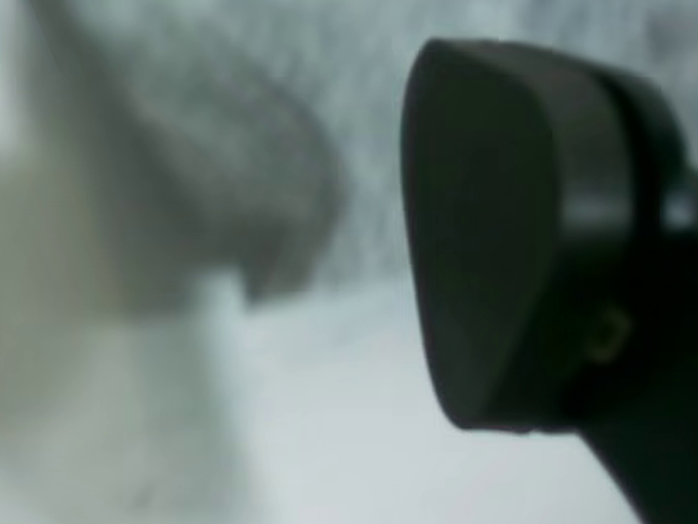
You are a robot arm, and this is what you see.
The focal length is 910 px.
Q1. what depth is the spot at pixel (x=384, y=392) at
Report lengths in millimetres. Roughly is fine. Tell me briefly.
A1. Looks like 157mm.

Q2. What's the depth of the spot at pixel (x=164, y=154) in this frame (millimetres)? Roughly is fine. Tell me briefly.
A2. About 147mm from the camera.

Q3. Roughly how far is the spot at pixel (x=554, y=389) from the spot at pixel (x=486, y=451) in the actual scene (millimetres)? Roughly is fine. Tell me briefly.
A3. It's about 79mm.

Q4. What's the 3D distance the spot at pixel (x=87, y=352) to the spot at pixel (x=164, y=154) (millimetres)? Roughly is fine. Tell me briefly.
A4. Approximately 34mm.

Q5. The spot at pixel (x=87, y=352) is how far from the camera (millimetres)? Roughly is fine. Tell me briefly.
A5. I'd say 140mm.

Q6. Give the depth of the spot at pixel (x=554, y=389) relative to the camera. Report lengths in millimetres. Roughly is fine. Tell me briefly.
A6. 86mm.

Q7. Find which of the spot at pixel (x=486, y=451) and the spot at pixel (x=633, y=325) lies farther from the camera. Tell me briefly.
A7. The farther one is the spot at pixel (x=486, y=451).

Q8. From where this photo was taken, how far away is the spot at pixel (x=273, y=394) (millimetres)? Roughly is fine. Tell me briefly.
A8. The camera is 150mm from the spot at pixel (x=273, y=394).

